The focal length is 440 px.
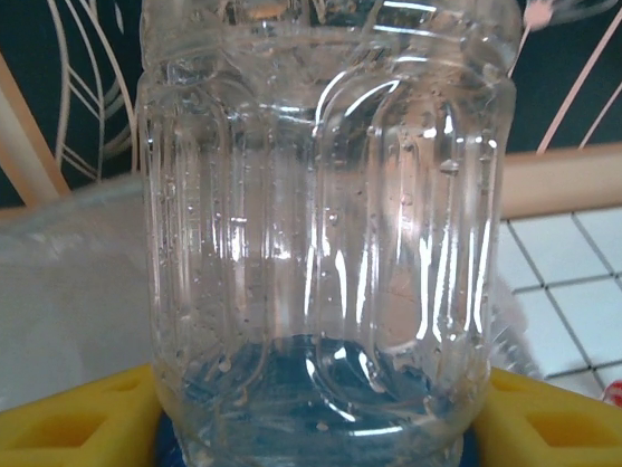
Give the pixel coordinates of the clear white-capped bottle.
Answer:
(324, 234)

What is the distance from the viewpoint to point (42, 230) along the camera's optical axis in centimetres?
18.2

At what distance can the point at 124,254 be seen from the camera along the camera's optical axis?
19.3 cm

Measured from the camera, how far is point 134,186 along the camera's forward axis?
0.665 feet

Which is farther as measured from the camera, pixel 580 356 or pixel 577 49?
pixel 580 356

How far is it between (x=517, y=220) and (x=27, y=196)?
0.56m

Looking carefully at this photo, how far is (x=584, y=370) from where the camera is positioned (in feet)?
1.55

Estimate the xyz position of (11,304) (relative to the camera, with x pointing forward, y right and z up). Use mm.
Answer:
(174, -120, -28)

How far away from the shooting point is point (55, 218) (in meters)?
0.19

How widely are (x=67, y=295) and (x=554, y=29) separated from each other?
410 millimetres

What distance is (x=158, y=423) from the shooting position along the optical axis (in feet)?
0.26

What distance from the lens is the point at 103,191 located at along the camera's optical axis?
0.651ft

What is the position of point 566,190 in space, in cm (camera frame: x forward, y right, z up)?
(58.1, 33.7, 5.7)

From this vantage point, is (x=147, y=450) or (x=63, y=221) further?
(x=63, y=221)

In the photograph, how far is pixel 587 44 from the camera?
1.281 feet

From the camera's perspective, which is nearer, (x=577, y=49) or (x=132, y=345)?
(x=132, y=345)

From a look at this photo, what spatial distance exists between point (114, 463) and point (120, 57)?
0.996 feet
